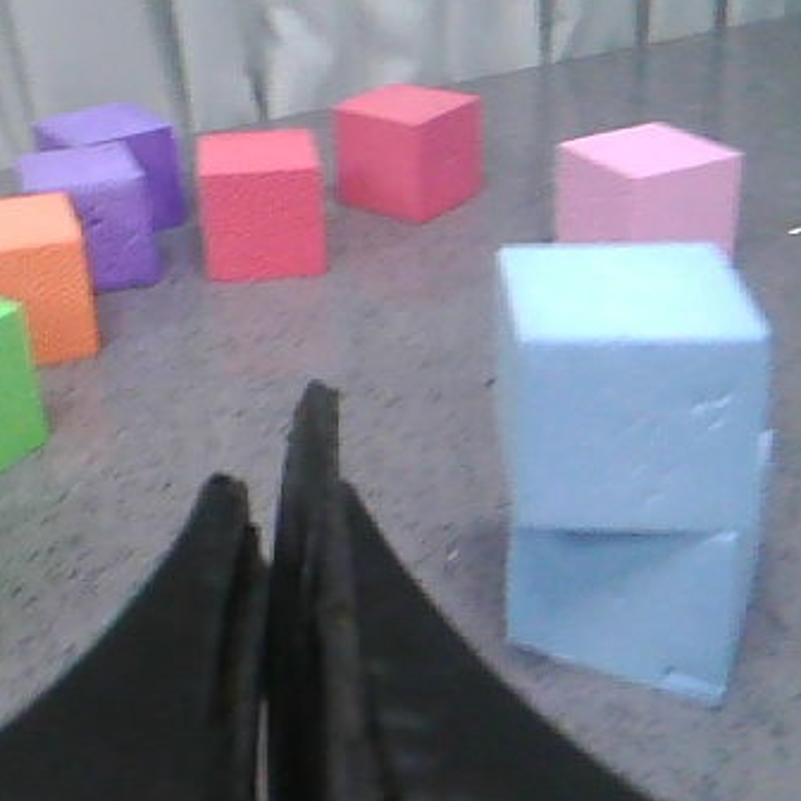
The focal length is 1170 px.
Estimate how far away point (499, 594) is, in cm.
37.4
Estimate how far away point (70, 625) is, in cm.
37.1
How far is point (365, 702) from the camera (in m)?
0.08
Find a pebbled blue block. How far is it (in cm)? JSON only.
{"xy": [630, 344], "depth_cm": 28.4}
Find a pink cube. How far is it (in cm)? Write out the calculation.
Location: (408, 141)
Edge pixels: (337, 152), (480, 152)
Size in the image = 480 - 337 = 143 px
Physical size ~ 8.3 cm
Distance = focal length * physical size / size in the image = 1170 * 8.3 / 143 = 67.9 cm
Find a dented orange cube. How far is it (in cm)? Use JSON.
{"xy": [15, 249], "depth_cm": 49.9}
